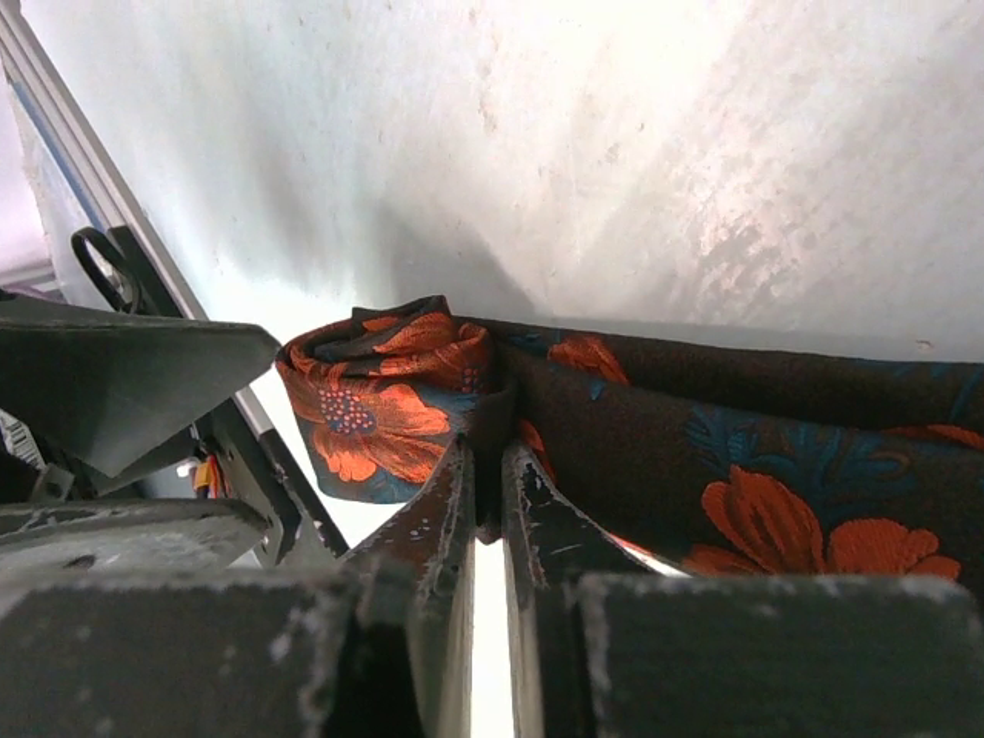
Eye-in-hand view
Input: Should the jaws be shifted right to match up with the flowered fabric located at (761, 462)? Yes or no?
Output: Yes.
